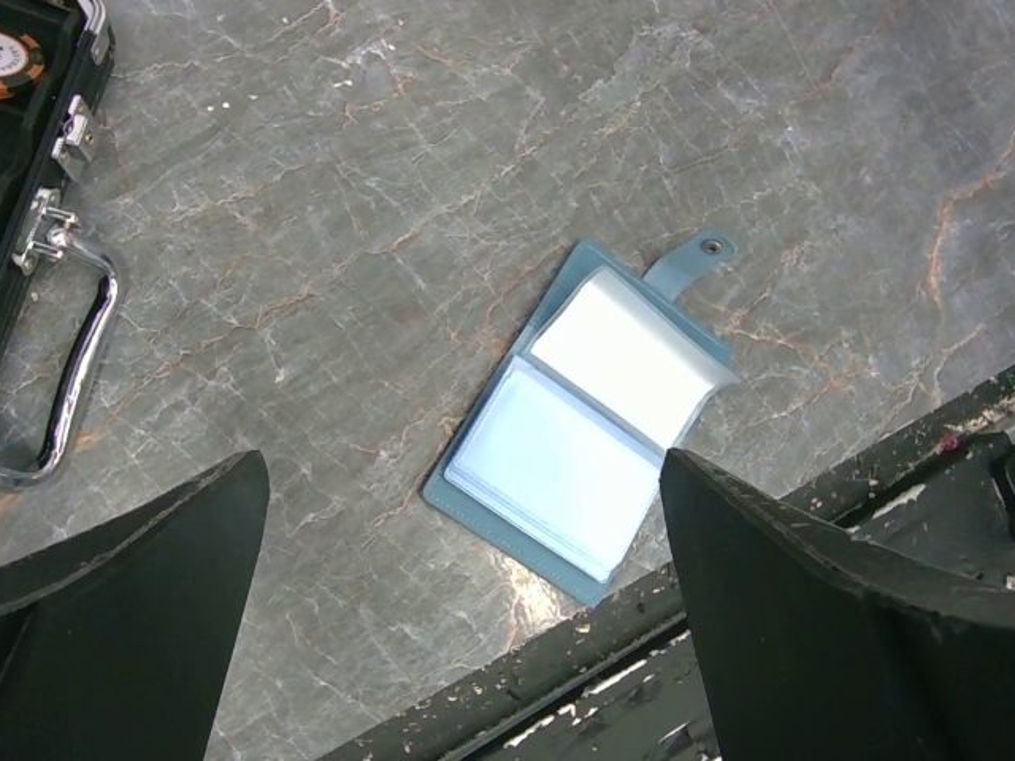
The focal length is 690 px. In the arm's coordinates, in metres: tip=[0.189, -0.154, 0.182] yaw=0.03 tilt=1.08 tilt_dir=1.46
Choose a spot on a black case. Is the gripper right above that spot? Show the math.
Black case: at (19, 141)
Going straight down, the gripper lands at: (369, 490)
Error right in the image ~ -0.143 m
Error up in the image ~ 0.129 m
Image right, in the arm's axes = (cos(yaw), sin(yaw)) = (cos(0.03), sin(0.03)) = (1.000, 0.030)
Image up, in the arm's axes = (-sin(yaw), cos(yaw)) = (-0.030, 1.000)
Move = error right * image right + error up * image up = -0.143 * (1.000, 0.030) + 0.129 * (-0.030, 1.000) = (-0.147, 0.125) m
New position = tip + move = (0.189, -0.154) + (-0.147, 0.125) = (0.042, -0.029) m
Length of the move = sqrt((-0.147)**2 + 0.125**2) = 0.193 m
Lined up (within 0.02 m)? 0.193 >= 0.02, so no
